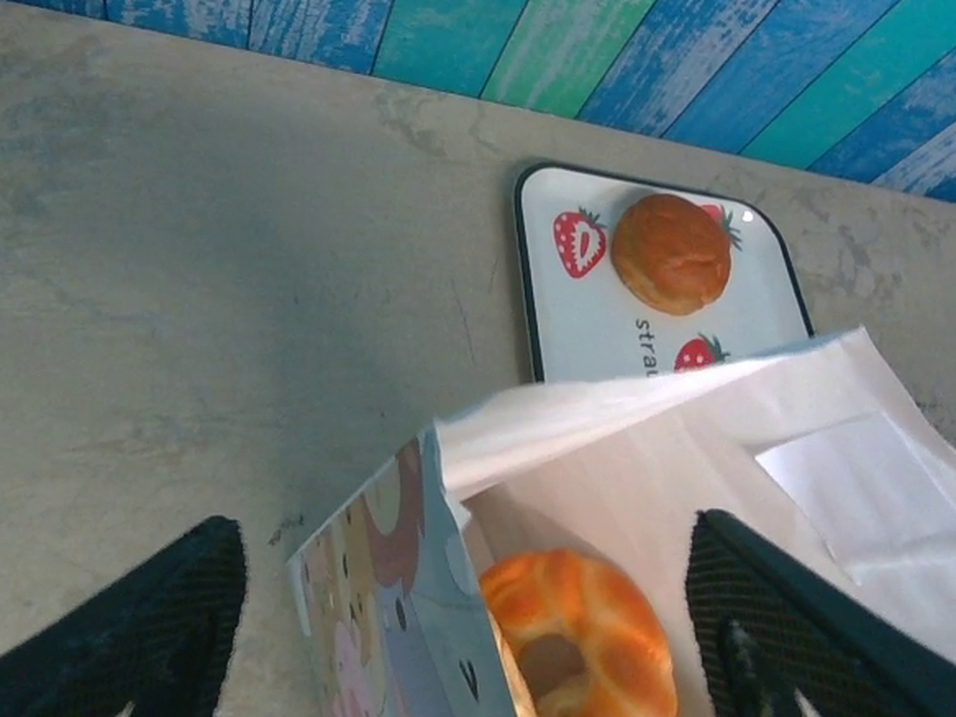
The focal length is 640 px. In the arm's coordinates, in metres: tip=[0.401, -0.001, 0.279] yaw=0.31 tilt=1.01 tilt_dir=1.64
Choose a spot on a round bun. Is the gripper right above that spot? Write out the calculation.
Round bun: pixel (673, 253)
Going straight down, the gripper lands at: (440, 557)
Gap right in the image ≈ 0.242 m
Gap up in the image ≈ 0.248 m
Image right, in the arm's axes = (cos(yaw), sin(yaw)) = (cos(0.31), sin(0.31)) = (0.952, 0.305)
Image up, in the arm's axes = (-sin(yaw), cos(yaw)) = (-0.305, 0.952)
Move = gap right · image right + gap up · image up = 0.242 · (0.952, 0.305) + 0.248 · (-0.305, 0.952) = (0.155, 0.310) m
Goal = tip + move = (0.401, -0.001) + (0.155, 0.310) = (0.556, 0.309) m
Distance to move = √(0.155² + 0.310²) = 0.347 m
Lined up (within 0.02 m)? 0.347 ≥ 0.02, so no
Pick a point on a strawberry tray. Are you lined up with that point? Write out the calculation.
Strawberry tray: pixel (592, 332)
Going straight down, the gripper lands at: (440, 557)
Gap right in the image ≈ 0.195 m
Gap up in the image ≈ 0.197 m
Image right, in the arm's axes = (cos(yaw), sin(yaw)) = (cos(0.31), sin(0.31)) = (0.952, 0.305)
Image up, in the arm's axes = (-sin(yaw), cos(yaw)) = (-0.305, 0.952)
Move = gap right · image right + gap up · image up = 0.195 · (0.952, 0.305) + 0.197 · (-0.305, 0.952) = (0.126, 0.247) m
Goal = tip + move = (0.401, -0.001) + (0.126, 0.247) = (0.527, 0.246) m
Distance to move = √(0.126² + 0.247²) = 0.277 m
Lined up (within 0.02 m)? 0.277 ≥ 0.02, so no
